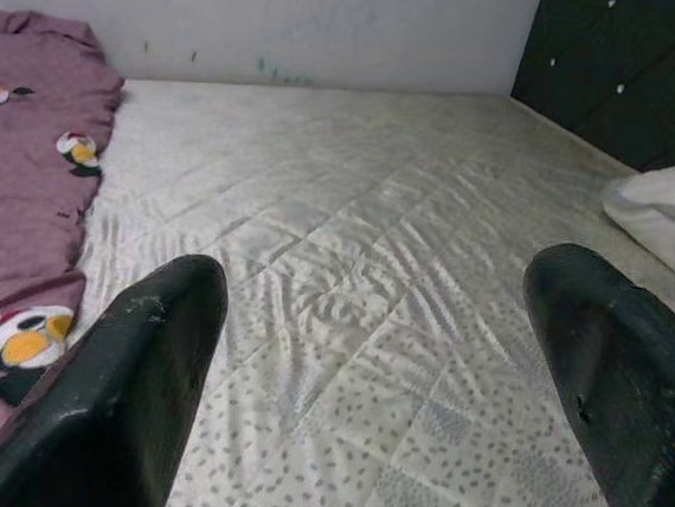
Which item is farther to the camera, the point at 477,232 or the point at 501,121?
the point at 501,121

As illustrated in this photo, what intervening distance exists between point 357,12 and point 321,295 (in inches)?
39.70

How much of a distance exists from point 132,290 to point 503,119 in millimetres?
1480

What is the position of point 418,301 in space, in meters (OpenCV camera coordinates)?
(0.112, 0.066, 0.666)

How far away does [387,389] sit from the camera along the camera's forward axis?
0.534 meters

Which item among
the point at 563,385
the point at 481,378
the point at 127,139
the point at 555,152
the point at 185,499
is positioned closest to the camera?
the point at 563,385

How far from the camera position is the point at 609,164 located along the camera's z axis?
4.005 feet

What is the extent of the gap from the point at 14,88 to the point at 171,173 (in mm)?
425

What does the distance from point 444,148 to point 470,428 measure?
788 millimetres

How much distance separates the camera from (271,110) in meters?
1.209

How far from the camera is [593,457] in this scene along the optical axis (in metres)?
0.078

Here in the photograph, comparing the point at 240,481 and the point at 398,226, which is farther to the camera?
the point at 398,226

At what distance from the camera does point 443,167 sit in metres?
1.061

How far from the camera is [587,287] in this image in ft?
0.259

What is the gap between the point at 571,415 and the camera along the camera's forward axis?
0.280 feet

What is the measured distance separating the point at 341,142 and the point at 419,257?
447mm

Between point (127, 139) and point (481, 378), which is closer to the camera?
point (481, 378)

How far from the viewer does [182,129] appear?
103.8cm

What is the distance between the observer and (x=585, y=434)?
81 mm

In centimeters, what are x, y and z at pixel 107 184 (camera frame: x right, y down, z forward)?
(-38.8, -11.7, 81.9)

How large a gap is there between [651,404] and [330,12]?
143.8 centimetres

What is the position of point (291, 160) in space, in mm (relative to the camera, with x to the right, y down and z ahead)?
(-93, -190, 986)

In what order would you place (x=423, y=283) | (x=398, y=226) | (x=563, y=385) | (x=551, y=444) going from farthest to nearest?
(x=398, y=226)
(x=423, y=283)
(x=551, y=444)
(x=563, y=385)
